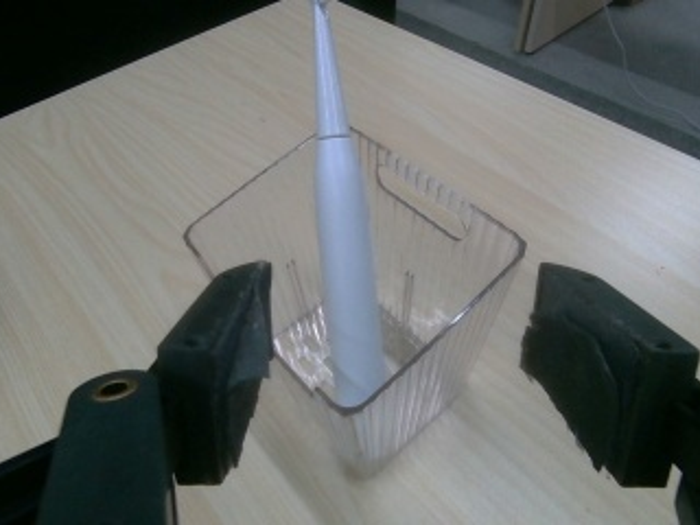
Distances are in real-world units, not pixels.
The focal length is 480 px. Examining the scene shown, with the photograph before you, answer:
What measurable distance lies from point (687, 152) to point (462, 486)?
4.308 feet

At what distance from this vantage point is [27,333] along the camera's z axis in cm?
30.0

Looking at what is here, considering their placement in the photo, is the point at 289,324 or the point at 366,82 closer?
the point at 289,324

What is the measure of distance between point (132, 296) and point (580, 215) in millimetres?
311

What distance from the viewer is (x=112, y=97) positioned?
461 millimetres

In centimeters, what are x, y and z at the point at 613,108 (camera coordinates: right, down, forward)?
(73.7, -43.1, 130.8)

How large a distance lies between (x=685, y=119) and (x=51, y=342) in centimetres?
152.6

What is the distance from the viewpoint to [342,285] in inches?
8.28

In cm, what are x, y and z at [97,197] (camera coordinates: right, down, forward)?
(-19.8, -5.1, 37.4)

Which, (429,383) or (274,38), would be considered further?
(274,38)

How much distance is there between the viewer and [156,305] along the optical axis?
30.7 cm

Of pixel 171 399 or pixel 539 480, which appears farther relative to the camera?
pixel 539 480

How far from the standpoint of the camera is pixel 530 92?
16.73 inches

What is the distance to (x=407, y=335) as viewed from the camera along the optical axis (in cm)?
27.9

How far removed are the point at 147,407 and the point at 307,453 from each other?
0.655 ft

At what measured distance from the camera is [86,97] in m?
0.464

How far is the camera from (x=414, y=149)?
1.269 feet

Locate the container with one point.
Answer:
(438, 327)
